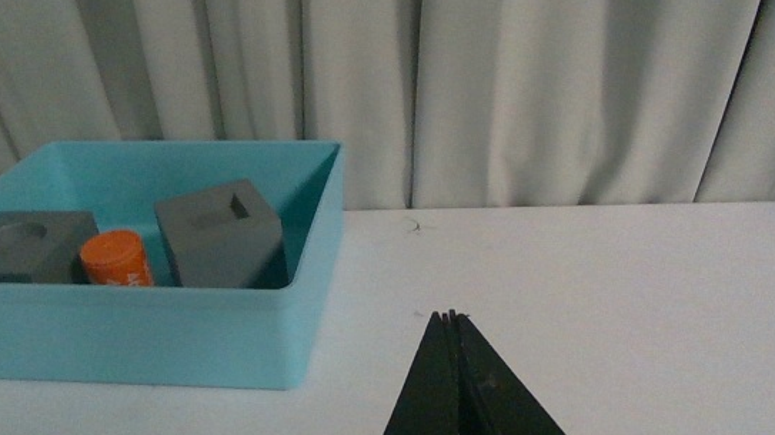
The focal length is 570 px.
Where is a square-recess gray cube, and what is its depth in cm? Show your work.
Position in the image: (219, 230)
Edge pixels: (169, 257), (282, 227)
Apparent size = √((282 - 169)² + (257 - 227)²) = 117 px
Physical size ≈ 9.4 cm
Distance = focal length · physical size / apparent size = 570 · 9.4 / 117 = 45.8 cm
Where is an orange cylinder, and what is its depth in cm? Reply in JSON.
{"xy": [114, 258], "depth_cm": 44.8}
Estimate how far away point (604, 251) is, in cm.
58.2
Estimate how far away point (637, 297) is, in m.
0.521
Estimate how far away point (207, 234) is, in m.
0.469
